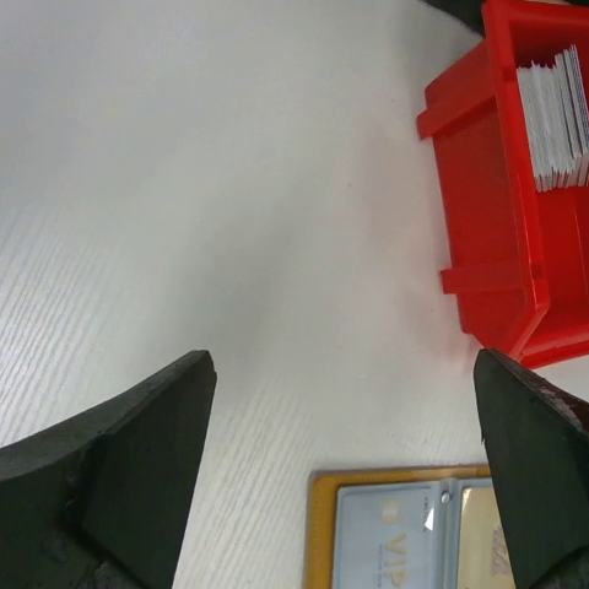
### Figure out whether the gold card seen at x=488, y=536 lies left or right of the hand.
right

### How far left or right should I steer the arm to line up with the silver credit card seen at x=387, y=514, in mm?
21 right

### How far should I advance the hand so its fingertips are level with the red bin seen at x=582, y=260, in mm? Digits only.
155

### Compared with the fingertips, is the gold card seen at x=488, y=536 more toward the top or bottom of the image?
bottom

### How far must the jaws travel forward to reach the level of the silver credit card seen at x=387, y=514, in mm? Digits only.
9

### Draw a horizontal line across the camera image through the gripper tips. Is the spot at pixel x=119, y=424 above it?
no

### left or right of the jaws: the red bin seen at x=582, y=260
right

